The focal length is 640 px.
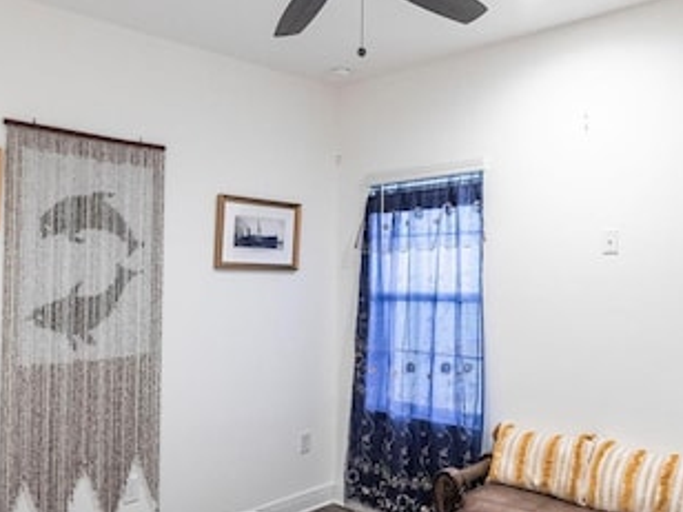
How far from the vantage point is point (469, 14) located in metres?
2.28

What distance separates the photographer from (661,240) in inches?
113

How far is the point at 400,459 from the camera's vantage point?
3756 millimetres

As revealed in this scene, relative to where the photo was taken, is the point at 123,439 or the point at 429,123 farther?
the point at 429,123

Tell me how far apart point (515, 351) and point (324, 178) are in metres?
1.75

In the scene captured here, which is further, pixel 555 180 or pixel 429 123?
pixel 429 123

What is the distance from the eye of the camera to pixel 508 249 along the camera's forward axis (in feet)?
11.2

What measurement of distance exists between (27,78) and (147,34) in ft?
2.22

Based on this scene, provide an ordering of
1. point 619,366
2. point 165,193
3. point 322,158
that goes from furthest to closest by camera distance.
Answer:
point 322,158, point 165,193, point 619,366

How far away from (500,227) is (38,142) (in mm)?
2322

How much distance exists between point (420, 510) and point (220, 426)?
50.2 inches

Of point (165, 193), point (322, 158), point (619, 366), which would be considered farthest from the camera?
point (322, 158)

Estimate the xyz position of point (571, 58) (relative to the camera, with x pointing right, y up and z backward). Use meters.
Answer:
(1.16, 0.98, -3.24)

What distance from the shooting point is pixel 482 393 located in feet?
11.3

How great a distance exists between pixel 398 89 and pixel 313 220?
978mm

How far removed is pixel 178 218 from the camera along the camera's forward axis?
3578 millimetres

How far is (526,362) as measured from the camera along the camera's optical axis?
331cm

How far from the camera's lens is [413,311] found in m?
3.76

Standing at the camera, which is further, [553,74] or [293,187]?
[293,187]

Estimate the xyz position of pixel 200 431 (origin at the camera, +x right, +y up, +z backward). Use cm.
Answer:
(-79, -100, -358)

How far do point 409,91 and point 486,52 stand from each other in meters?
0.56

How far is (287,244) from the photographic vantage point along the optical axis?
4.06 metres

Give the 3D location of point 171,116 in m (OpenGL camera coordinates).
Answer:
(-0.90, 0.74, -3.59)
